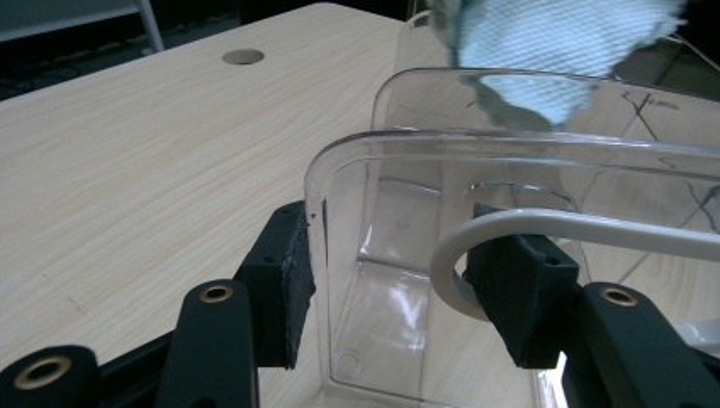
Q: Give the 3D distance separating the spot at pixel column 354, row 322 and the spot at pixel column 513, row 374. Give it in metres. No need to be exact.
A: 0.08
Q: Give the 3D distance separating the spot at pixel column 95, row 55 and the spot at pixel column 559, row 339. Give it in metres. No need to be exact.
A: 2.47
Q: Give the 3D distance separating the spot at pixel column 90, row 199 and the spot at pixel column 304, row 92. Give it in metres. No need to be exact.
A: 0.22
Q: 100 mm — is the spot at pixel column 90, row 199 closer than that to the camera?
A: No
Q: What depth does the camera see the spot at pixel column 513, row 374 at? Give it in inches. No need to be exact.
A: 7
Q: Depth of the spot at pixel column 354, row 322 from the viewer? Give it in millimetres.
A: 197
